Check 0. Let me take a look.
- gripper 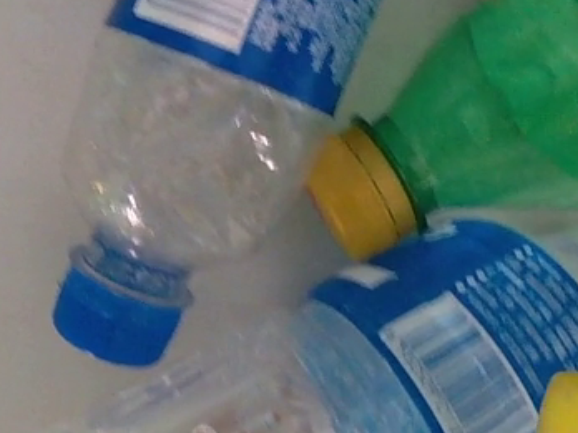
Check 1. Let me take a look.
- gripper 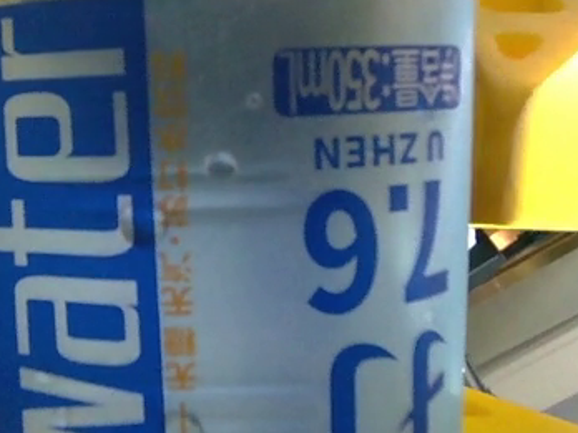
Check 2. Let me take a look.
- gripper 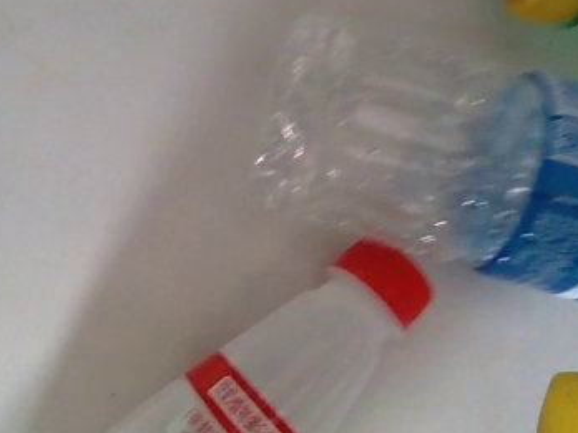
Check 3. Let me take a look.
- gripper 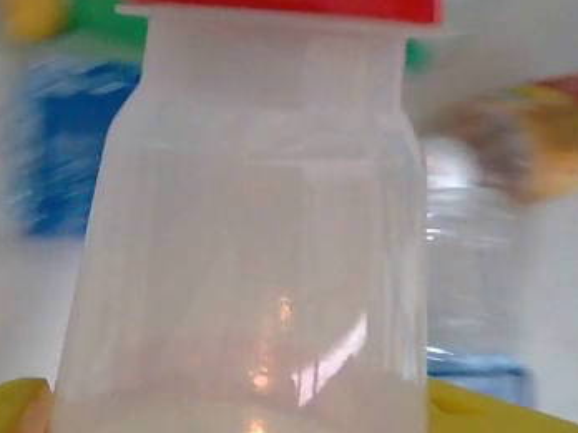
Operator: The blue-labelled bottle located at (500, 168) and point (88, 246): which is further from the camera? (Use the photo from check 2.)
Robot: Farther: point (88, 246)
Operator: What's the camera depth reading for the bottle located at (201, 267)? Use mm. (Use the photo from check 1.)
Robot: Estimated at 55 mm.
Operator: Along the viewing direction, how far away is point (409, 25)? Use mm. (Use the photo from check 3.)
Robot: About 64 mm from the camera.
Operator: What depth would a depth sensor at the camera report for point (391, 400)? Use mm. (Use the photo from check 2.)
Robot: That's 232 mm.
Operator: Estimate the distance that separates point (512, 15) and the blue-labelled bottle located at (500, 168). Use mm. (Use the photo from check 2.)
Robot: About 90 mm, straight-line.
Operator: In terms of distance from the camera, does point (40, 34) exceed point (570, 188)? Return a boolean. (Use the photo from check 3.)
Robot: False
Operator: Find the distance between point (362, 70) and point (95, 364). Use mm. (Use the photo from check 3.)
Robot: Roughly 42 mm.
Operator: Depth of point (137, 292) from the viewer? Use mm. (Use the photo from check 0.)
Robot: It's roughly 147 mm from the lens.
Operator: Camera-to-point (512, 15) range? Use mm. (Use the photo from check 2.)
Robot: Its depth is about 246 mm.
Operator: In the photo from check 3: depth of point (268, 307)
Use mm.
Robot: About 67 mm.
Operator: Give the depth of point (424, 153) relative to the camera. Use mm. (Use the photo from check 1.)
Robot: Approximately 58 mm.
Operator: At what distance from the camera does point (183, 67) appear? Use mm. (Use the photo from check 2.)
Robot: The depth is 232 mm.
